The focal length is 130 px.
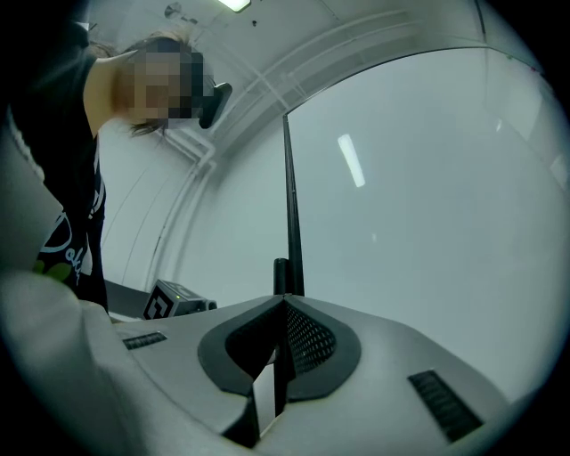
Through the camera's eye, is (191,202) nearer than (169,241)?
No

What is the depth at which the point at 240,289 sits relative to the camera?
691mm

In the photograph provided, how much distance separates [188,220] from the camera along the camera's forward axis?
1.251 metres

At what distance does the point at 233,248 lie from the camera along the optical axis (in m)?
0.885

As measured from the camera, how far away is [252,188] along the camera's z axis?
3.500 feet

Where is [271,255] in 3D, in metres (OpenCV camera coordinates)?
(-0.072, 0.150, 0.659)

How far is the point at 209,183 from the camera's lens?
1677mm

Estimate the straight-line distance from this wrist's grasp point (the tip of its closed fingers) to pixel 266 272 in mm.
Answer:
561

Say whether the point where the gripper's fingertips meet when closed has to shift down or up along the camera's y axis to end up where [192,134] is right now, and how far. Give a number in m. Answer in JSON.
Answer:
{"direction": "up", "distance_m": 1.130}

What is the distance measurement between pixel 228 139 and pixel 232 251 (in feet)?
5.782

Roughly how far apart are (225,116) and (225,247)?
1.566 meters

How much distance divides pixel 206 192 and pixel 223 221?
74.5 cm

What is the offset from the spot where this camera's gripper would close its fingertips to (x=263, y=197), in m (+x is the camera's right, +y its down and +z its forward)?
(-0.147, -0.246, 0.802)

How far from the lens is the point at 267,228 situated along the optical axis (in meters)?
0.753

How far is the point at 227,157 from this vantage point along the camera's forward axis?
2.086 m

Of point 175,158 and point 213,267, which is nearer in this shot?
point 213,267

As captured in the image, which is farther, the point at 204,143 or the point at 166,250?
the point at 204,143

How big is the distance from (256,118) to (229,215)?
1400 millimetres

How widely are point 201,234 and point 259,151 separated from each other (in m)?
1.114

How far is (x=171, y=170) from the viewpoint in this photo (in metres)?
1.245

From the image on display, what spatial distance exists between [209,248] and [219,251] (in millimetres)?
232

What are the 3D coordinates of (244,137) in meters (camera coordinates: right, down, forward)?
(-0.640, -1.365, 1.835)

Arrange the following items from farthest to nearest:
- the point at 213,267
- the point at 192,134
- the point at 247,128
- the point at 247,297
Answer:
1. the point at 247,128
2. the point at 192,134
3. the point at 213,267
4. the point at 247,297

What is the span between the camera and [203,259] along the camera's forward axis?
1.140 meters

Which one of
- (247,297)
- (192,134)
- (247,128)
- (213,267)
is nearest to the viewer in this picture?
(247,297)

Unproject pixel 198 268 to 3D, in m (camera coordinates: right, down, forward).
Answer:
(-0.862, 0.428, 1.160)
